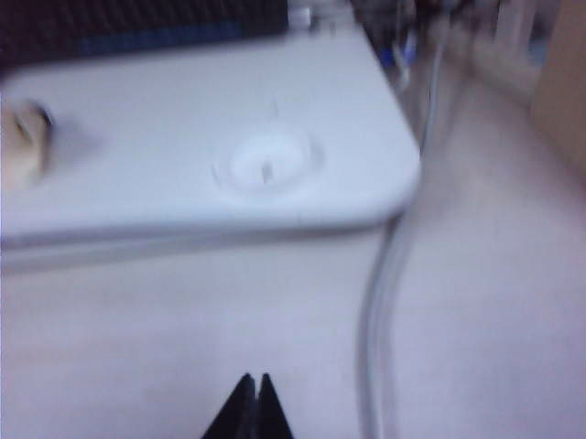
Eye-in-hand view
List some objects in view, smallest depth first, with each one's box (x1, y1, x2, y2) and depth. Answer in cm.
white cable: [359, 18, 450, 439], 28.6 cm
beige object: [1, 104, 49, 191], 32.4 cm
beige object: [532, 0, 586, 175], 35.2 cm
white cable: [392, 40, 410, 93], 45.3 cm
black keyboard: [0, 0, 288, 67], 47.2 cm

